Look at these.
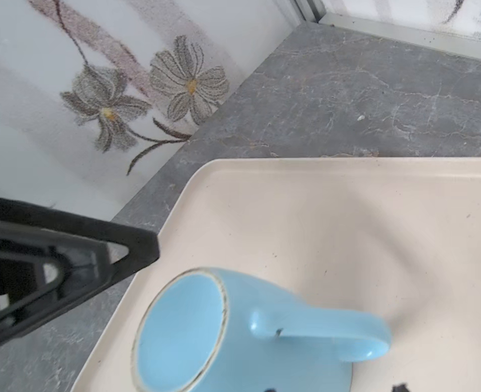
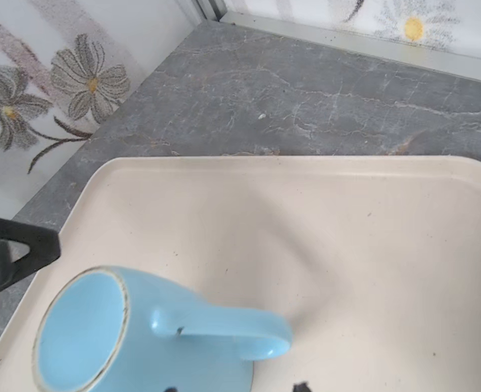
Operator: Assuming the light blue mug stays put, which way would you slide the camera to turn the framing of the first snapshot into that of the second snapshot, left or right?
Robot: right
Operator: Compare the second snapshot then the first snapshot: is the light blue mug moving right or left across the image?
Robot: right
